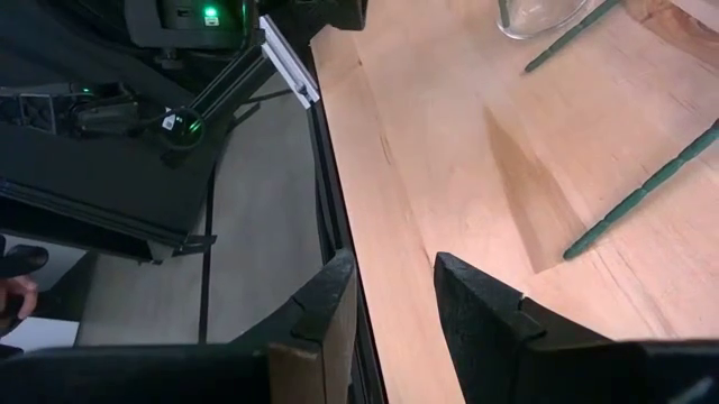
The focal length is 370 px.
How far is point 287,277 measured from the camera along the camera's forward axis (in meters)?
1.515

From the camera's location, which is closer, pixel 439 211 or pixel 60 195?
pixel 439 211

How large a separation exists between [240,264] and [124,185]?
792 mm

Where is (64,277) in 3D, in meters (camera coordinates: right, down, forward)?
(-2.862, 0.710, 3.403)

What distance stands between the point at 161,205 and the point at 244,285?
0.801 meters

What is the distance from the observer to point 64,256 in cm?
318.0

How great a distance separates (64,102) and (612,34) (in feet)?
1.752

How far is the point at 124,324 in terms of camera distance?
2.307m

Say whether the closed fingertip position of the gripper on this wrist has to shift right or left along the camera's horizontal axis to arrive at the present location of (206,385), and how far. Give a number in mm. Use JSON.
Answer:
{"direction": "left", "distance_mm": 27}

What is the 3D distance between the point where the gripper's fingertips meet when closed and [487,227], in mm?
113

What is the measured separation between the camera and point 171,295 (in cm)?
207.8

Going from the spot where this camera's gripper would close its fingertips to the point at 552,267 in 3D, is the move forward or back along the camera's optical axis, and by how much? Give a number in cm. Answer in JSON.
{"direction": "forward", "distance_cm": 6.9}

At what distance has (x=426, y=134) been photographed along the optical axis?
0.855ft

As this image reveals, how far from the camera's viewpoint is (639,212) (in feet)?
0.538

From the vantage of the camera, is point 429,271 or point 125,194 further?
point 125,194

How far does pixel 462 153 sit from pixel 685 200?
0.115 m

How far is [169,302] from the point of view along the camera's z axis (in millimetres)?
2067

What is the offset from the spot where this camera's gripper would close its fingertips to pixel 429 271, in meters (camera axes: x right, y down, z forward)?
(0.027, 0.022, 0.109)

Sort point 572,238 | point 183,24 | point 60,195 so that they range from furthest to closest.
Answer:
1. point 60,195
2. point 183,24
3. point 572,238

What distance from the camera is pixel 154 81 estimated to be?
6.802ft

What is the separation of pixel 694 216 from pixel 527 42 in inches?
5.65

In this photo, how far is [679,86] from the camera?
17.3cm

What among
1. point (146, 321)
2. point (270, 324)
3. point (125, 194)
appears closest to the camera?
point (270, 324)

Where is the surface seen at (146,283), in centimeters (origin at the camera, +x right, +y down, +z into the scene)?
(-143.2, 52.4, 234.3)

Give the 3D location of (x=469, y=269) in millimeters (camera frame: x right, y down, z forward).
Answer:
(25, 17, 91)

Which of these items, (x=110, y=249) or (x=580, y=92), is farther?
(x=110, y=249)

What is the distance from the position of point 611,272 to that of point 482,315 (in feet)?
0.409
